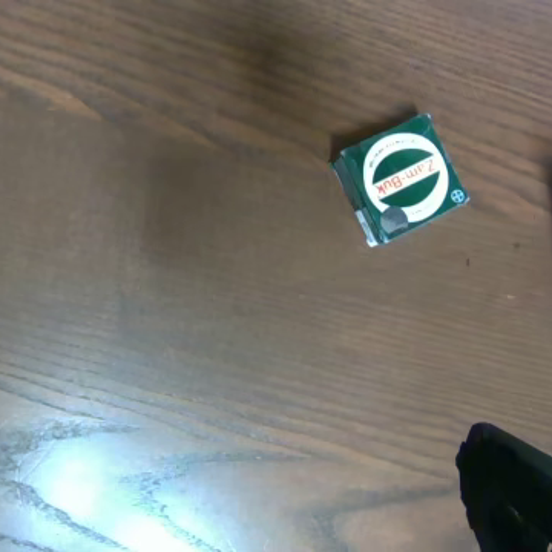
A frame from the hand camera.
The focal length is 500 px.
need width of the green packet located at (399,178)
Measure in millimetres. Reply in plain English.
For the green packet located at (399,178), the width is 65 mm.
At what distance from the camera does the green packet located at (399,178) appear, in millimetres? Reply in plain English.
The camera is separated from the green packet located at (399,178) by 306 mm.
